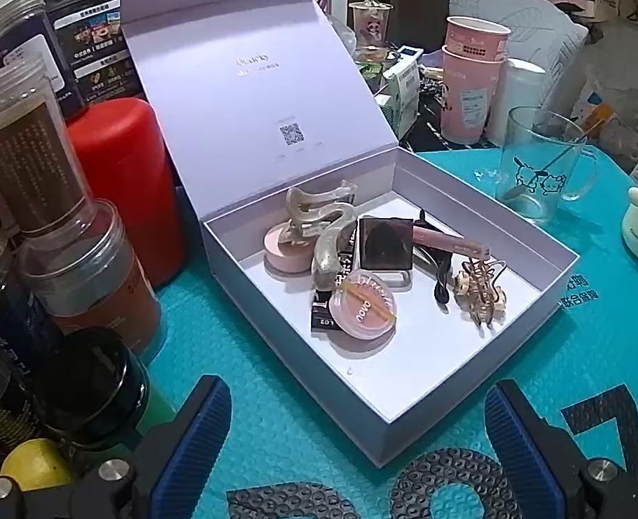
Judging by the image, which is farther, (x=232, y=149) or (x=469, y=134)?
(x=469, y=134)

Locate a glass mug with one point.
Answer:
[542, 173]

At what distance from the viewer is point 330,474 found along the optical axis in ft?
0.797

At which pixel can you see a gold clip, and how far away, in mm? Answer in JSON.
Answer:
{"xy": [479, 289], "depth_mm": 325}

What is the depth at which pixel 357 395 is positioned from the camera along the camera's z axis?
223 millimetres

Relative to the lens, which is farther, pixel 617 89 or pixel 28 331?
pixel 617 89

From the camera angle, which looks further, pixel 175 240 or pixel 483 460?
pixel 175 240

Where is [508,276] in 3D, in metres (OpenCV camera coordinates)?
(0.172, 0.015, 0.364)

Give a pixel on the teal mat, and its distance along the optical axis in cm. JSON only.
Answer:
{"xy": [636, 341], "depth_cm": 30.0}

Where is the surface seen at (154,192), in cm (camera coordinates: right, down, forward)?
(-13.1, -5.3, 32.2)

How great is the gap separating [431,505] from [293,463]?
0.294 ft

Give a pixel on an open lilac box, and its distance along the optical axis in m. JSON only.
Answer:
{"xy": [447, 391], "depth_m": 0.241}

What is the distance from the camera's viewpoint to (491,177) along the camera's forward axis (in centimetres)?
48.9

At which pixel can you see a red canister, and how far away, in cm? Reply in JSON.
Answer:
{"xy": [125, 187], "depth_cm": 29.8}

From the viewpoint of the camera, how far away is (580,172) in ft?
1.683

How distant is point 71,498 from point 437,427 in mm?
245

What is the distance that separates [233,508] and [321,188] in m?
0.282

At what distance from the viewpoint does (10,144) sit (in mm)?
195

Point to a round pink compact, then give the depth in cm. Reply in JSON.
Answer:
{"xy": [365, 310], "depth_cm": 31.1}

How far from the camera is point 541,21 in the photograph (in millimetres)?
680

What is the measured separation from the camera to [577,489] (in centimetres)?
6.3

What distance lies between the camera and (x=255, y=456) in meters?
0.253

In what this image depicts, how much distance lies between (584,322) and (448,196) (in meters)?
0.177
